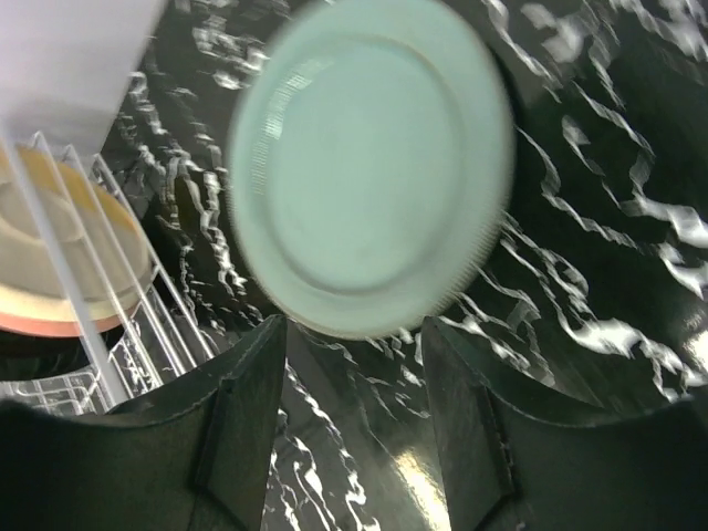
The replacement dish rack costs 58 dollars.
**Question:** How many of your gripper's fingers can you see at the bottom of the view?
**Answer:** I can see two gripper fingers.

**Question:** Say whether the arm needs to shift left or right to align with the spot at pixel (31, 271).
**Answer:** Left.

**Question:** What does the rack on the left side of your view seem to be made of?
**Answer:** It seems to be made of metal wire.

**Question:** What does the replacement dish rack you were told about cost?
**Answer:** 58 dollars

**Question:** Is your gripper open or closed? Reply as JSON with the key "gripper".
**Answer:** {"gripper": "open"}

